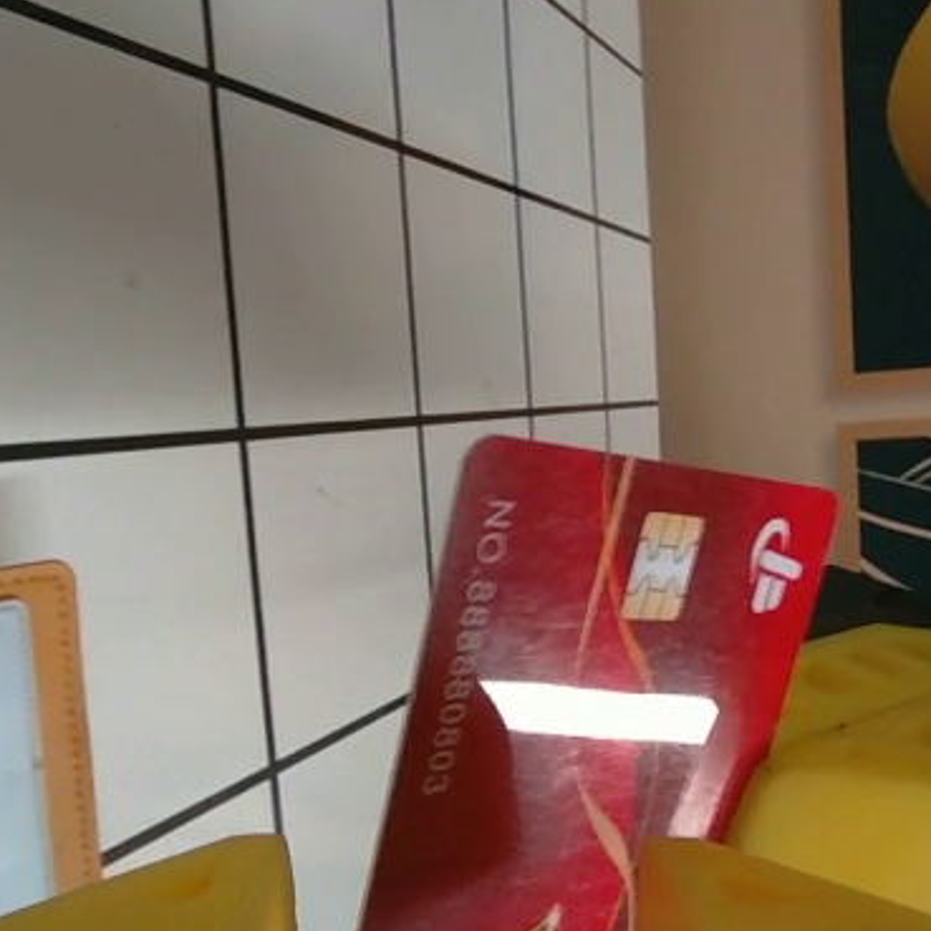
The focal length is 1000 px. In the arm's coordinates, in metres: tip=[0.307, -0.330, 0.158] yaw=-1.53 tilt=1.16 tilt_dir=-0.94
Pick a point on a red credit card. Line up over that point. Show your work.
Red credit card: pixel (621, 611)
Going straight down, the gripper lands at: (423, 874)
Gap right in the picture ≈ 0.010 m
Gap up in the picture ≈ 0.025 m
Picture right, in the arm's axes = (cos(yaw), sin(yaw)) = (cos(-1.53), sin(-1.53)) = (0.041, -0.999)
Picture up, in the arm's axes = (-sin(yaw), cos(yaw)) = (0.999, 0.041)
Move = gap right × picture right + gap up × picture up = 0.010 × (0.041, -0.999) + 0.025 × (0.999, 0.041) = (0.025, -0.009) m
Target = tip + move = (0.307, -0.330) + (0.025, -0.009) = (0.332, -0.339) m
Distance to move = √(0.025² + (-0.009)²) = 0.027 m
Lined up already (within 0.02 m)? 0.027 ≥ 0.02, so no
